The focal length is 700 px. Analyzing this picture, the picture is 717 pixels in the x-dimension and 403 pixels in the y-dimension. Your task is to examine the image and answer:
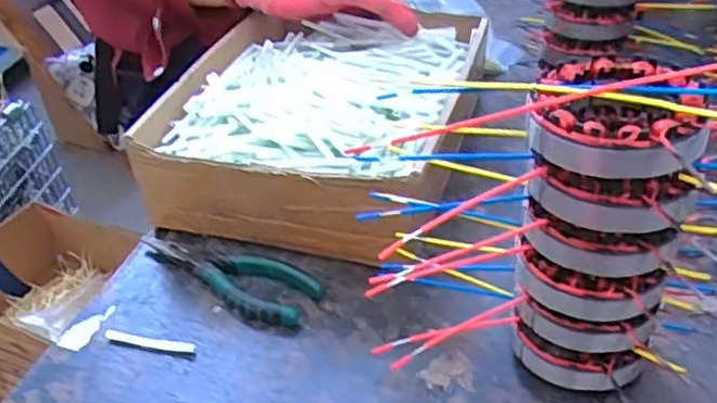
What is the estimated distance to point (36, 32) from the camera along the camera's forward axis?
1089 millimetres

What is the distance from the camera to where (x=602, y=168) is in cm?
34.6

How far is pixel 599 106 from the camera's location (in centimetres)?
39.6

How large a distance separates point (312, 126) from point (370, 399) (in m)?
0.21

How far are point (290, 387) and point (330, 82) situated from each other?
26.8 centimetres

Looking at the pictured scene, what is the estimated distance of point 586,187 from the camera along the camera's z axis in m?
0.36

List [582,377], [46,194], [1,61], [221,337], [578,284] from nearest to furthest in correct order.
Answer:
[578,284]
[582,377]
[221,337]
[46,194]
[1,61]

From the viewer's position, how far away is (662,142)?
12.89 inches

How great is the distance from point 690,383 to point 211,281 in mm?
337

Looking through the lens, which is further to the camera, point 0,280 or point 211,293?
point 0,280

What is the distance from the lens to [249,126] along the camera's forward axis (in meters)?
0.56

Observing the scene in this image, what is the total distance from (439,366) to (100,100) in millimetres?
772

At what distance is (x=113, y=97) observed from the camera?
1.05 m

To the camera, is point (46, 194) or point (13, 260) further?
point (46, 194)

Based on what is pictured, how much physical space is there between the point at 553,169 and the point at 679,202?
2.60 inches

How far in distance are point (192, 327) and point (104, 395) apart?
75 millimetres

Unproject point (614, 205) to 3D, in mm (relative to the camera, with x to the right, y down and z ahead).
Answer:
(127, 2, 354)

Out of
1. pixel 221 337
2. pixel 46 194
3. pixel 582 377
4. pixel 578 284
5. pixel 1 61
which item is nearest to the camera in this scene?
pixel 578 284

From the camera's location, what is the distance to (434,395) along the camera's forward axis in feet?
1.47

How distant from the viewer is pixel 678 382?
44.9cm

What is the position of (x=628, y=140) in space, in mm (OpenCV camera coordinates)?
(125, -28, 329)

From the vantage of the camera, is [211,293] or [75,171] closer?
[211,293]

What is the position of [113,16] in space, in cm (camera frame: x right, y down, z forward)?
(-34.8, -26.2, 99.5)
